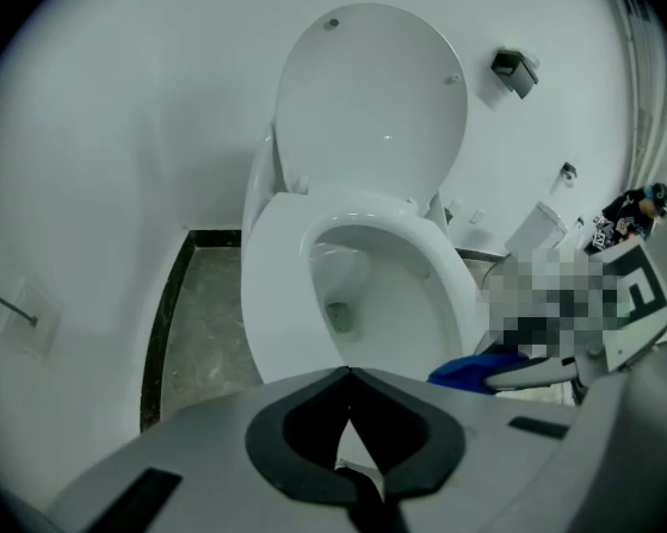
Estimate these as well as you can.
<question>The spot at pixel <463, 150> or the seat at pixel <271, 296>: which one is nearer the camera?</question>
<answer>seat at pixel <271, 296></answer>
<question>is the camera less than 470 millimeters away from the spot at pixel <297, 169></question>
<answer>yes</answer>
<question>From the camera, how far is the cloth at pixel <480, 367> in mm? Leave out the unit.</question>
<answer>120</answer>
<question>Guess how far the spot at pixel <464, 204> is from the lens. Report lengths in mm. Leave out the unit.</question>
<answer>805</answer>
<question>Estimate the camera's range to the spot at pixel <365, 313>. Report lengths in mm. Leave out the unit.</question>
<answer>459</answer>
<question>Report the depth value at the spot at pixel <506, 209>. Report lengths in mm. Leave out the unit.</question>
<answer>853</answer>
<question>how far away is the spot at pixel <239, 340> from the camera in this shot
Report lengths in mm. Leave out the unit.</question>
<answer>498</answer>
<question>Distance from camera to the spot at pixel <285, 365>: does it exceed 300 millimeters?</question>
<answer>no</answer>
